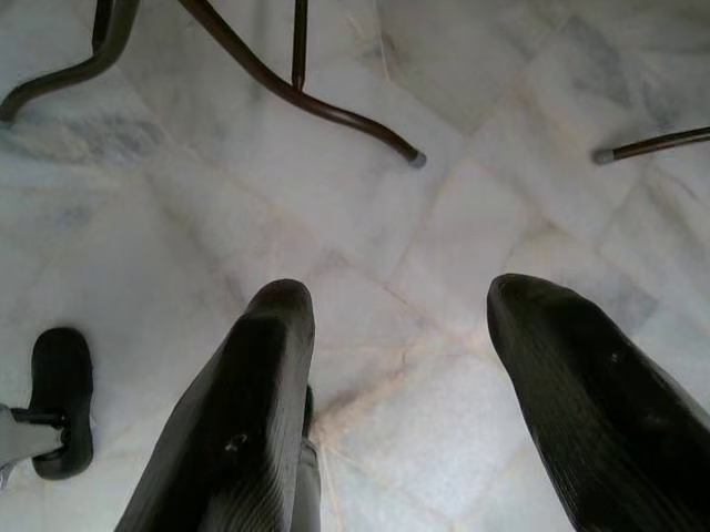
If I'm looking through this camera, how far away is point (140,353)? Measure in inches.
24.1 in.
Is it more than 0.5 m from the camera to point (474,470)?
Yep
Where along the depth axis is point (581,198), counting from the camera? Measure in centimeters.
Close to 72.9 cm.
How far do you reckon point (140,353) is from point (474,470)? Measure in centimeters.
I get 49.5 cm.
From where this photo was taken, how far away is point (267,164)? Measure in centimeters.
It's about 68.0 cm away.
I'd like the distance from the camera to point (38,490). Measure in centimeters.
Maybe 56.5 cm.
